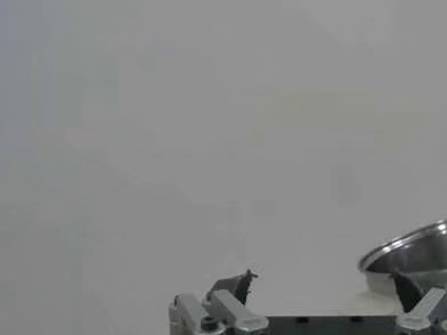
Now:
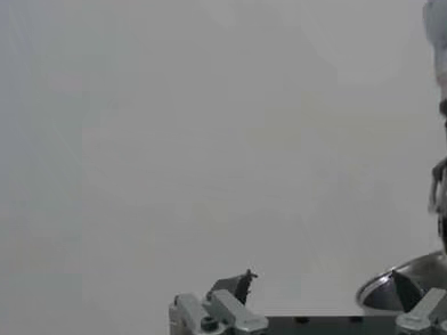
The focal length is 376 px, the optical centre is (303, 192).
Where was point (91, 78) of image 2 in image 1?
[86, 56]
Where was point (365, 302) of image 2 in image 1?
[368, 268]
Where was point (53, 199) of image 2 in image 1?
[53, 181]
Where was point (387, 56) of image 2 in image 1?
[385, 28]
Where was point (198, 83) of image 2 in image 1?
[195, 60]
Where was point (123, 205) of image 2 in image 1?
[124, 185]
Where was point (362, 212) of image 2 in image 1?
[363, 187]
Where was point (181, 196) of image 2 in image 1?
[182, 175]
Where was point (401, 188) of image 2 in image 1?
[402, 162]
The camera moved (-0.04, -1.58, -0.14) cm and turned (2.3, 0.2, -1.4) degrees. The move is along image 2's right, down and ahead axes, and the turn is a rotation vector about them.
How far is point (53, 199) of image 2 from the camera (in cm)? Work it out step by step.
Match in image 1: (53, 181)
Lens distortion: small
Without the rotation = (53, 181) rotated by (-2.3, -0.2, 1.4) degrees = (51, 190)
Parallax in y = 190 - 199 = -9 px, too small to triangulate
Depth by eye ≈ 61.4 cm
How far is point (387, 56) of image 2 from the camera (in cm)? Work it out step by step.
Match in image 1: (385, 28)
Lens distortion: small
Without the rotation = (385, 28) rotated by (-2.3, -0.2, 1.4) degrees = (386, 48)
Parallax in y = 48 - 56 = -8 px, too small to triangulate
Depth by eye ≈ 70.5 cm
